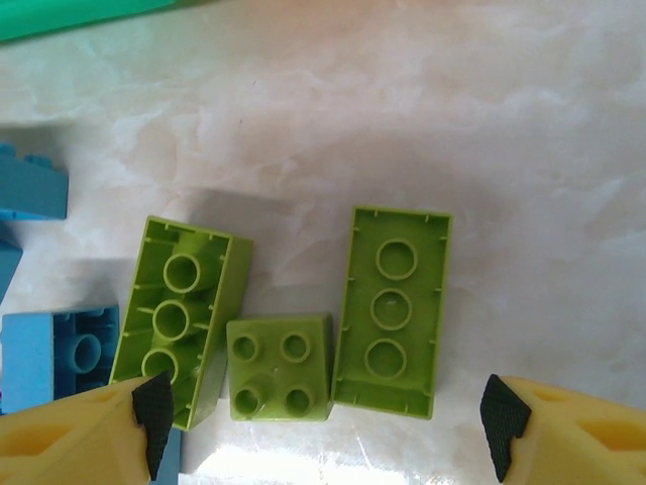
Compared with the fingertips, the blue brick at 10,255 sits off to the side by thirteen centimetres to the left.
In this camera frame, the fingers aim at the light blue lego at 32,187 once they move up.
The side of the gripper that the light blue lego at 32,187 is on is the left.
Looking down the gripper's axis, the fingertips are behind the blue brick at 10,255 by eight centimetres.
The square lime lego at 279,354 is positioned to the gripper's left.
